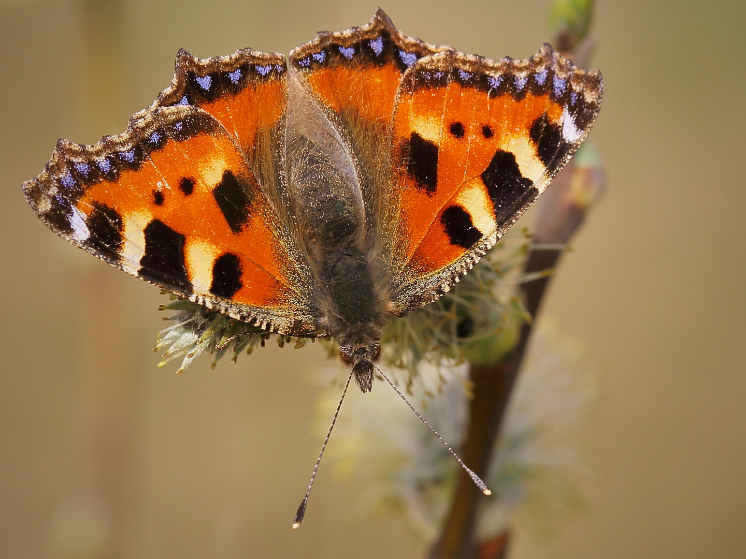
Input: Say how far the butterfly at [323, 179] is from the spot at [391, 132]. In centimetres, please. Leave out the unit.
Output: 0.7
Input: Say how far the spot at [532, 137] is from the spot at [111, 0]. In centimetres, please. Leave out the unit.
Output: 4.9
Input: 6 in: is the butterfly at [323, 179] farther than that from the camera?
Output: no
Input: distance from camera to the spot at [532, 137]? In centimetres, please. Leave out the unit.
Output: 8.1
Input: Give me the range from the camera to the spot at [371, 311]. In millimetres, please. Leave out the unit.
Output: 81
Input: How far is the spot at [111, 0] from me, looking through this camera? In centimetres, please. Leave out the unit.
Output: 10.3
